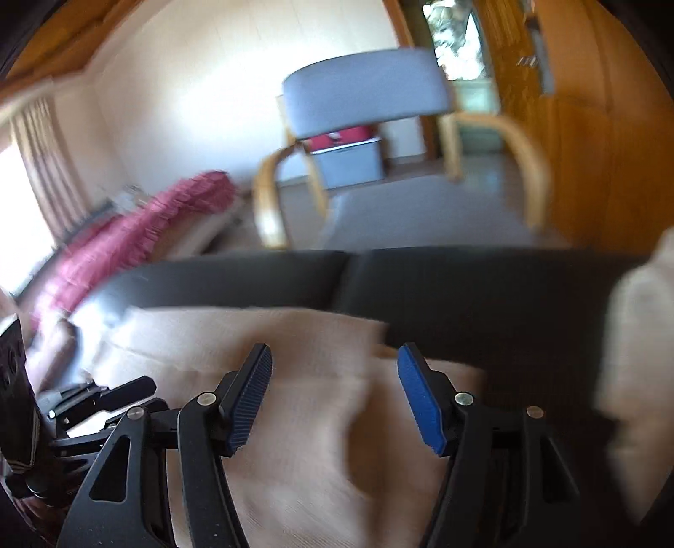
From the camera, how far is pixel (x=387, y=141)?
Its depth is about 1982 mm.
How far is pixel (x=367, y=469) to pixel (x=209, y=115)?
2844 mm
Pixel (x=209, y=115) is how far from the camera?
It's about 1987 mm away.
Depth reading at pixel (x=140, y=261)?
Looks like 1050 mm.
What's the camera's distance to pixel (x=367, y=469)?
Roughly 113 mm from the viewpoint.
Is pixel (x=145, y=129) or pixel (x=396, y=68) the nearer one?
Looks like pixel (x=396, y=68).
